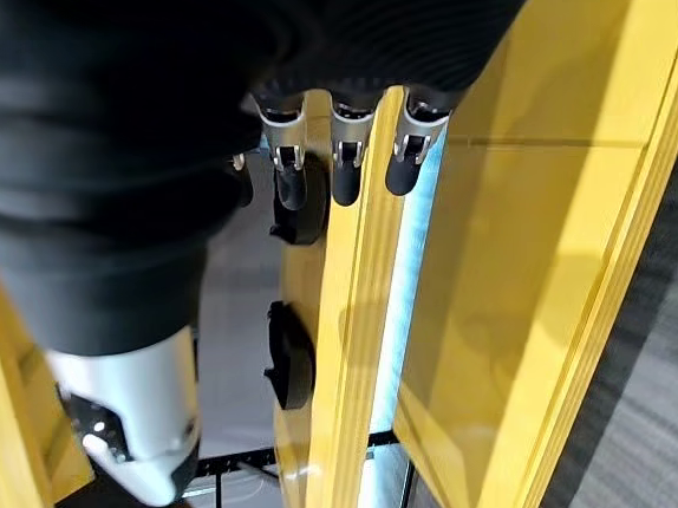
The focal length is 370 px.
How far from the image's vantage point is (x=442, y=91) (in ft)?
0.318

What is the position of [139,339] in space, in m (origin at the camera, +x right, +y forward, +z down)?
(-0.043, 0.077, 0.018)

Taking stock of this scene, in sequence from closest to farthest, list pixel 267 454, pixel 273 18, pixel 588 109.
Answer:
pixel 273 18 < pixel 588 109 < pixel 267 454

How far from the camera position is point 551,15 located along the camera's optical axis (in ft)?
1.894

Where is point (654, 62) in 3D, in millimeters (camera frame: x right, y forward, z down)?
(355, 443, -216)

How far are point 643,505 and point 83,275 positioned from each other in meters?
0.848

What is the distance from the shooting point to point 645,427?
597mm

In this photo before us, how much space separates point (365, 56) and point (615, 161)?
53.3 centimetres

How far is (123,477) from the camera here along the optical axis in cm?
10.2

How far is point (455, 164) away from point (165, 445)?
0.797m

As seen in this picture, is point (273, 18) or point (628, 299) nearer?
point (273, 18)

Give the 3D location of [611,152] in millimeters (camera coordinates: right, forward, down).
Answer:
(339, 492, -126)

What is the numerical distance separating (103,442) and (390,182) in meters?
0.141

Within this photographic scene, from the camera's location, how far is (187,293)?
0.078m

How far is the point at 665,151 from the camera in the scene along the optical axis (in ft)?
1.479

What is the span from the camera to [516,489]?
25.07 inches

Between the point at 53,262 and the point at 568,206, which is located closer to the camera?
the point at 53,262

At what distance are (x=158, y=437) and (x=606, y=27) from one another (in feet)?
2.118

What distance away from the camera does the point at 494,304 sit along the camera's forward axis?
68.4 cm

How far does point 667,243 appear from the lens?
56.8 centimetres

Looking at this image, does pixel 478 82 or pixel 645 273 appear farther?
pixel 478 82

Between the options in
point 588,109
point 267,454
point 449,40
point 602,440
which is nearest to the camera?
point 449,40

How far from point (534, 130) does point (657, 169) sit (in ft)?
0.605
